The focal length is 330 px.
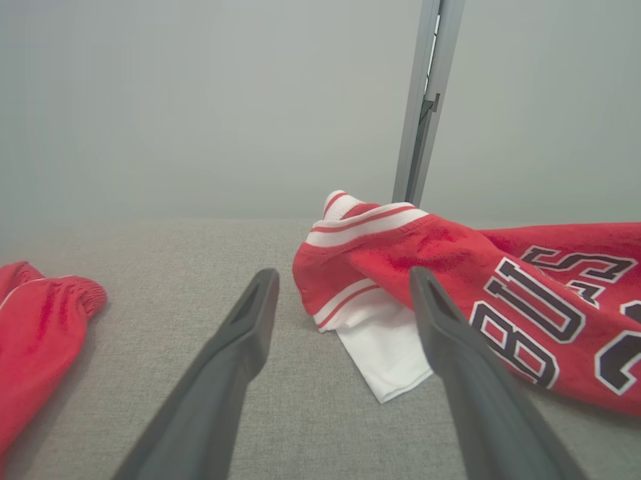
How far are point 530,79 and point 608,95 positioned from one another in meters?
0.180

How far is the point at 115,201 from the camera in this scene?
2.430 ft

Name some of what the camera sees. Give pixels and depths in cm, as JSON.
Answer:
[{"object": "jersey", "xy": [457, 247], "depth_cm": 22.1}]

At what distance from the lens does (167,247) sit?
36.5cm

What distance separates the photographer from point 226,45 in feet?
1.893

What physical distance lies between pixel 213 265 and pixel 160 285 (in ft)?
0.160

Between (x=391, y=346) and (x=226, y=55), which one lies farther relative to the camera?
(x=226, y=55)

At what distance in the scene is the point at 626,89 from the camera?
23.76 inches

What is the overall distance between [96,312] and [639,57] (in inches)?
37.50

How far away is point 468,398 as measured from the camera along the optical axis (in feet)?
0.206

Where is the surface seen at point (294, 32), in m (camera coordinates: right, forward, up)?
(-0.046, 0.566, 0.359)

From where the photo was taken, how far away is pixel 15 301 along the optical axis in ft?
0.782

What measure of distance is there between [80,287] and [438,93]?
25.20 inches

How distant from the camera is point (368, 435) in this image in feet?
0.617

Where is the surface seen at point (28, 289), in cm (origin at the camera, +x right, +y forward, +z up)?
(-20.6, 24.5, -3.5)

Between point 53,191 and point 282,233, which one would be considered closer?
point 282,233

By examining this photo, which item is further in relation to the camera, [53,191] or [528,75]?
[53,191]

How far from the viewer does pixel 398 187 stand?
2.394 feet
